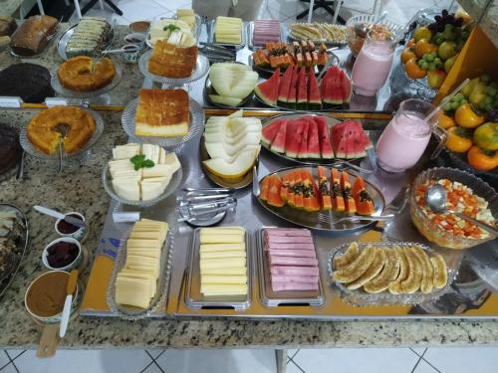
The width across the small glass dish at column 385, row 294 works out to 14.7 centimetres.
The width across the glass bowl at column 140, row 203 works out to 18.9 centimetres.
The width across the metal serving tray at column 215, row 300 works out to 17.7 centimetres.
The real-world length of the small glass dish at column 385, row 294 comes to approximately 29.3 centimetres.
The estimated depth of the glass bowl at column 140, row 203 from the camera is 125.3 centimetres.
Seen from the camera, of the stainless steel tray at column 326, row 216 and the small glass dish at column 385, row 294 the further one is the stainless steel tray.
